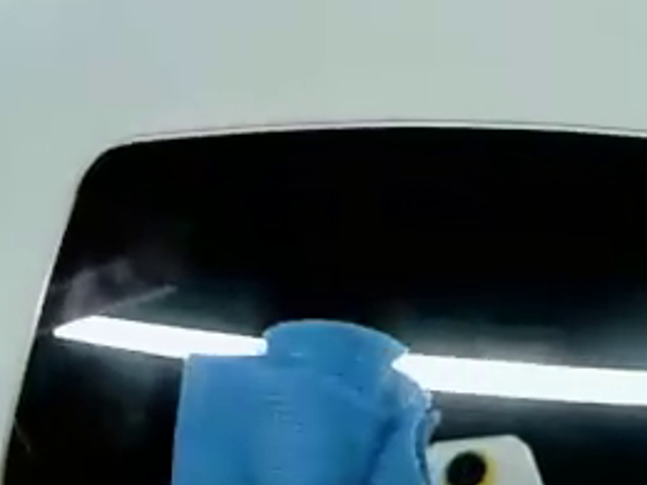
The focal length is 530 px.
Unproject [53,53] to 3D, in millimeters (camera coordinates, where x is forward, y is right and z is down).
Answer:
(266, -156, -115)

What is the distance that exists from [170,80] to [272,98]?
5.6 centimetres

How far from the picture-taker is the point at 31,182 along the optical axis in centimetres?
22.1

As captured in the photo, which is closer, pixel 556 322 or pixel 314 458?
pixel 314 458

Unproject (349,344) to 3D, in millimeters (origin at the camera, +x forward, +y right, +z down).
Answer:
(116, 6, 23)

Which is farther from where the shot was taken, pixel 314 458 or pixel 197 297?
pixel 197 297

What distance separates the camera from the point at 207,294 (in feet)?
0.534

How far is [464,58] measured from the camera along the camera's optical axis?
0.599ft

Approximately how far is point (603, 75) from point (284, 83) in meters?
0.121

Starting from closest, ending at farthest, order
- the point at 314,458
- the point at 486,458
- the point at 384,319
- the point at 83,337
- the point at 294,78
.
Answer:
1. the point at 314,458
2. the point at 486,458
3. the point at 384,319
4. the point at 83,337
5. the point at 294,78

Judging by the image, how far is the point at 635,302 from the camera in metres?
0.127

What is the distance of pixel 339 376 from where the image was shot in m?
0.111

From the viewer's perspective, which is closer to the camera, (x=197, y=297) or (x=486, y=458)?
(x=486, y=458)

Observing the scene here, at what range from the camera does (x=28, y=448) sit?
0.157m

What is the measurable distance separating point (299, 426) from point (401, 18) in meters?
0.165

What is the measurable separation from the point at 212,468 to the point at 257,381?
0.022 m

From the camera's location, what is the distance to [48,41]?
0.275 m

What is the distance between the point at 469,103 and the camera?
0.173m

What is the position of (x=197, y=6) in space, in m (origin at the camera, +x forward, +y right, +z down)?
(0.240, -0.061, -0.120)

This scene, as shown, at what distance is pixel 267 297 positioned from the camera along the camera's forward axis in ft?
0.515

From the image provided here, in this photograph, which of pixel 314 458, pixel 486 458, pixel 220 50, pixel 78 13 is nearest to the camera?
pixel 314 458

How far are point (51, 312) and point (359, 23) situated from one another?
0.168m

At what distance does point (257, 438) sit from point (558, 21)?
0.603ft
